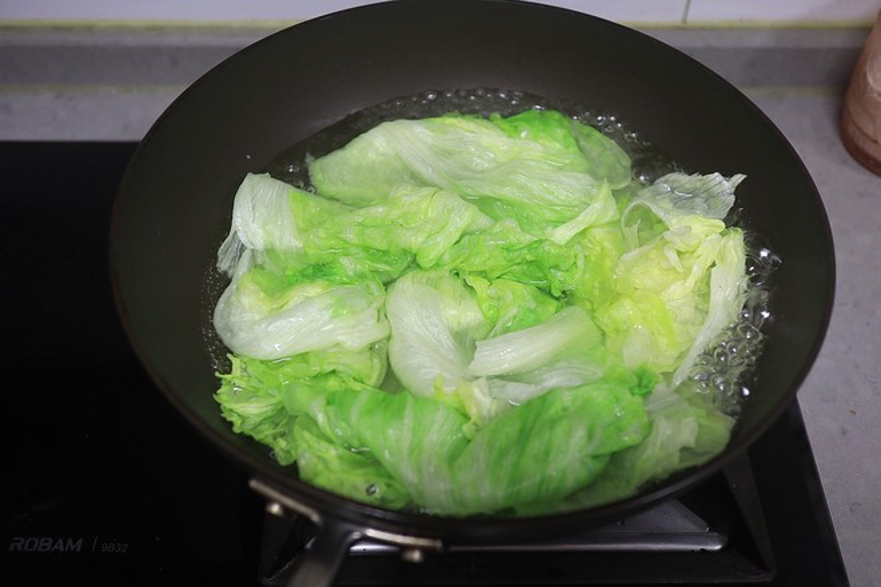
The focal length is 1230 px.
The breadth of the blanched lettuce located at (478, 318) is about 23.0 centimeters.
From the lens, the blanched lettuce located at (478, 318) is about 54.9 centimeters away.
